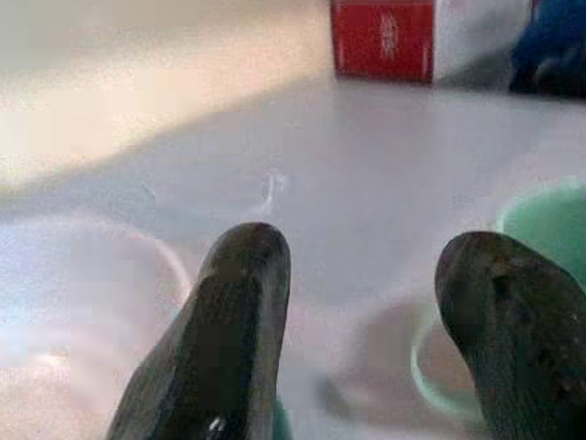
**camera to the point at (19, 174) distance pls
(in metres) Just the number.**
0.454

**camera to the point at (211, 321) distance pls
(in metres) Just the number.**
0.067

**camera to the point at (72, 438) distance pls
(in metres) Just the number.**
0.195

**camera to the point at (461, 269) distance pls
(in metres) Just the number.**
0.088

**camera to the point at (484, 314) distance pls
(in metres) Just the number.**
0.078

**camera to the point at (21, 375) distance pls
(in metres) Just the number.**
0.220

